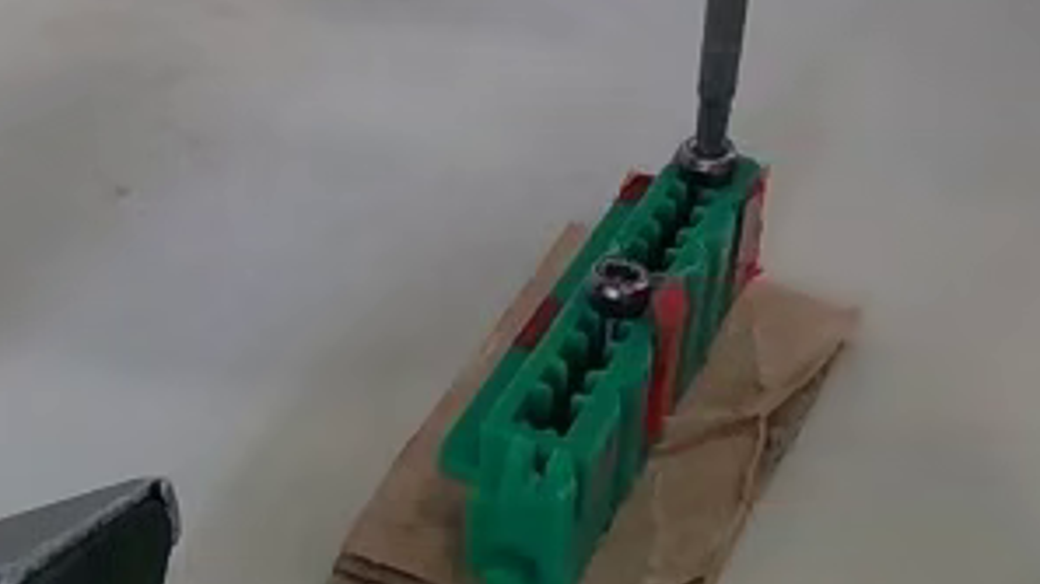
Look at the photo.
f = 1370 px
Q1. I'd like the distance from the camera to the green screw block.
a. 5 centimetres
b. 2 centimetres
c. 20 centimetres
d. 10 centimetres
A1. d

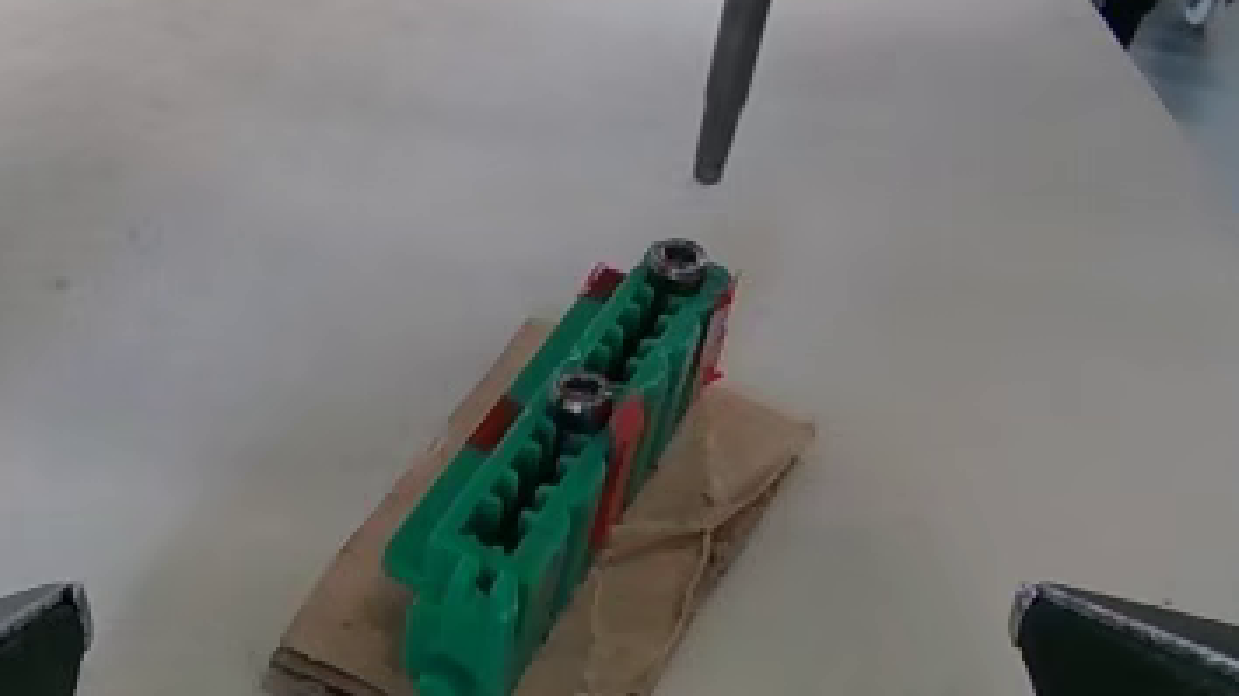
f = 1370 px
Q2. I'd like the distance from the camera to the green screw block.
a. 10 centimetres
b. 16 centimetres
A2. a

